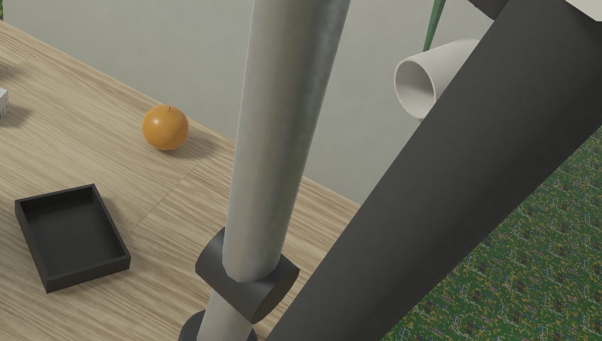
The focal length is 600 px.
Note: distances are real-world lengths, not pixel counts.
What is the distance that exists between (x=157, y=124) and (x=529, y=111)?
730mm

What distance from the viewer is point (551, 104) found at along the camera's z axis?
0.749 feet

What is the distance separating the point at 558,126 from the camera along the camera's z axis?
0.234 meters

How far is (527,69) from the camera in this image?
227 mm

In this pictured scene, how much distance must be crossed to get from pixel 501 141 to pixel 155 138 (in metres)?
0.722

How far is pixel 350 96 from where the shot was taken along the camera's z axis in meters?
1.263

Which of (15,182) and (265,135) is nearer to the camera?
(265,135)

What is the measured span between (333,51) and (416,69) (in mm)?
442

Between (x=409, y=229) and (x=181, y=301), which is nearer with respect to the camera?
(x=409, y=229)

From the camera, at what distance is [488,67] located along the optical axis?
0.793 feet

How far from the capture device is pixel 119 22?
4.530ft

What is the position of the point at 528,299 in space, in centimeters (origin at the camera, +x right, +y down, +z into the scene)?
(81.6, 46.2, 214.7)

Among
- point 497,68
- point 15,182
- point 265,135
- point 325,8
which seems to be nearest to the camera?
point 497,68

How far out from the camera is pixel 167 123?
2.944ft

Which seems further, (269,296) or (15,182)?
(15,182)

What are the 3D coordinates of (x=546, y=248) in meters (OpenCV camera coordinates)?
(0.979, 0.309, 2.383)

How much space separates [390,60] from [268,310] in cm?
70.8

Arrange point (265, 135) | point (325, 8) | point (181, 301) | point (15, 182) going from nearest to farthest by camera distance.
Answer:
point (325, 8) < point (265, 135) < point (181, 301) < point (15, 182)

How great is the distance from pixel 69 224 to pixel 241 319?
30.8 cm

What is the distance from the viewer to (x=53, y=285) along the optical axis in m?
0.707

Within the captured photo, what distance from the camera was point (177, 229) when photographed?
83.9 centimetres

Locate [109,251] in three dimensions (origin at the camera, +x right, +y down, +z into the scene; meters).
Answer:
(-0.248, 0.105, 0.775)

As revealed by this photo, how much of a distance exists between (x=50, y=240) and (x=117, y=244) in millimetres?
83
